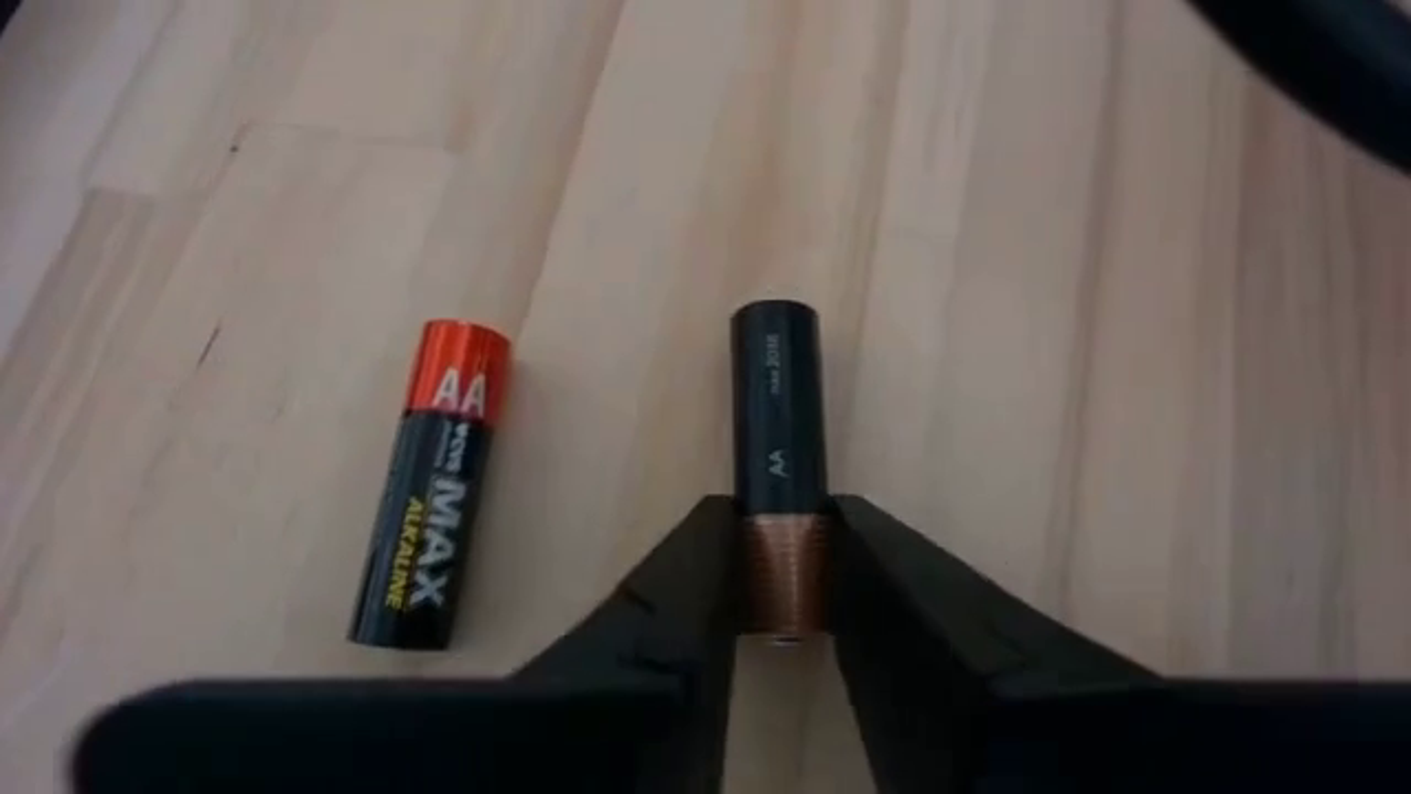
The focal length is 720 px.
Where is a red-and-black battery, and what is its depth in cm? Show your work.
Pixel: (442, 486)
Edges: (397, 647), (470, 323)
Size in pixels = sqrt((470 - 397)**2 + (647 - 323)**2) = 332 px
Physical size ~ 4.2 cm
Distance from the camera = focal length * physical size / size in pixels = 720 * 4.2 / 332 = 9.1 cm
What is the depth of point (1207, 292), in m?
0.104
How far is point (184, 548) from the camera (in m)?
0.102
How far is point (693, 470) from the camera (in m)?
0.101
